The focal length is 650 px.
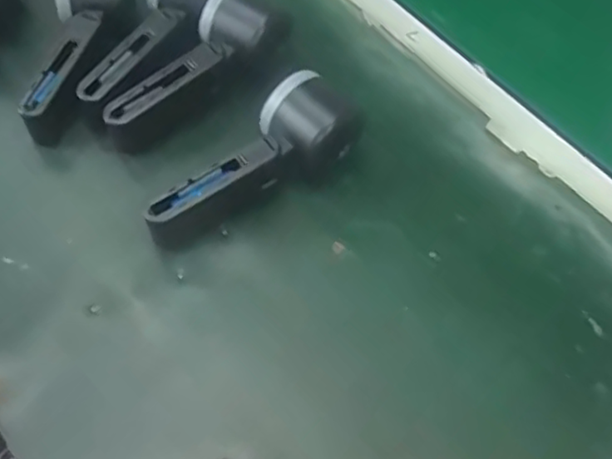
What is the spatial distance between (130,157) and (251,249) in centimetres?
12.0

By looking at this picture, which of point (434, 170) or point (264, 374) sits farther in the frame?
point (434, 170)

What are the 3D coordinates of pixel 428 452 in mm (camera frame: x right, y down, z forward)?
(74, 135, 399)

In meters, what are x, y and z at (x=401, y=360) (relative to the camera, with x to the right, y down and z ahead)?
(0.061, 0.084, 0.422)

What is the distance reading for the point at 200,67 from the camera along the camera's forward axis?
0.471m

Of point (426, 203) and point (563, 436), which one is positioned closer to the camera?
point (563, 436)

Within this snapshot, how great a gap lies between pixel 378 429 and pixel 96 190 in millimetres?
259

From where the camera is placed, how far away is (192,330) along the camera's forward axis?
0.417 m

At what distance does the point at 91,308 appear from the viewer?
1.359ft

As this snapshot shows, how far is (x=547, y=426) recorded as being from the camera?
41.3 cm

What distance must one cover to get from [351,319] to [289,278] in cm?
5.0

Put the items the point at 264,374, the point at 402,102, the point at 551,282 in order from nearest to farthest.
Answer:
the point at 264,374 → the point at 551,282 → the point at 402,102

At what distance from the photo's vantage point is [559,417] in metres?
0.415

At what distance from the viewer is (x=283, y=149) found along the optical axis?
0.449 metres

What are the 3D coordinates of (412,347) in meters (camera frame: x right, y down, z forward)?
(0.069, 0.076, 0.426)

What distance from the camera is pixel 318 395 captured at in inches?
16.03

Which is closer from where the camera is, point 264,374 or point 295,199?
point 264,374

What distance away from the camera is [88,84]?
467mm

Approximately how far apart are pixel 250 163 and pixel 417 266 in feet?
0.441

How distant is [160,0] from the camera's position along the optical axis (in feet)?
1.667

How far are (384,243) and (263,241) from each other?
0.085 metres

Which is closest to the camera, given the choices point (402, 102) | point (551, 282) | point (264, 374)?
point (264, 374)

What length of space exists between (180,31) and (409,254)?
24.1 cm
